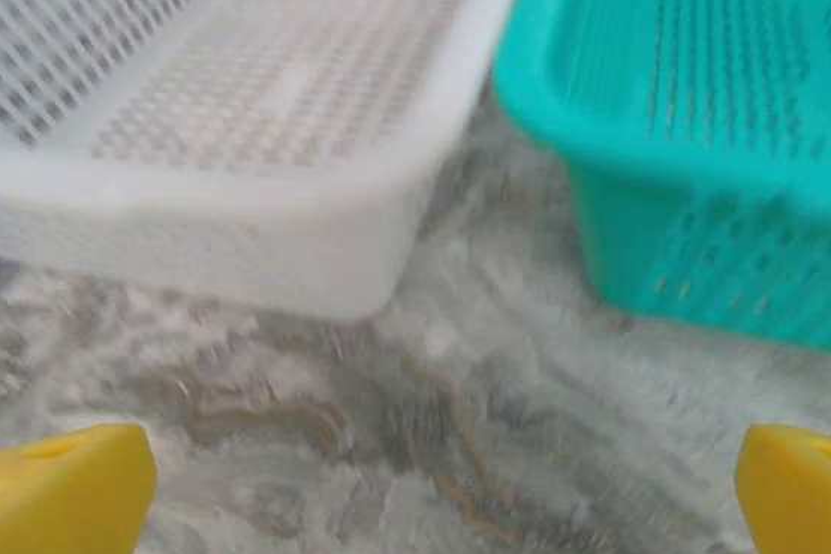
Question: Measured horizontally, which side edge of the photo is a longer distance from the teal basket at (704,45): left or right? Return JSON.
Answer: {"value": "left"}

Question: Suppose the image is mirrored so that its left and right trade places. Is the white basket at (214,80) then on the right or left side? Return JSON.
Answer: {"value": "right"}

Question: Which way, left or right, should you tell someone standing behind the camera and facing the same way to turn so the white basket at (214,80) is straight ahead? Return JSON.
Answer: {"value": "left"}

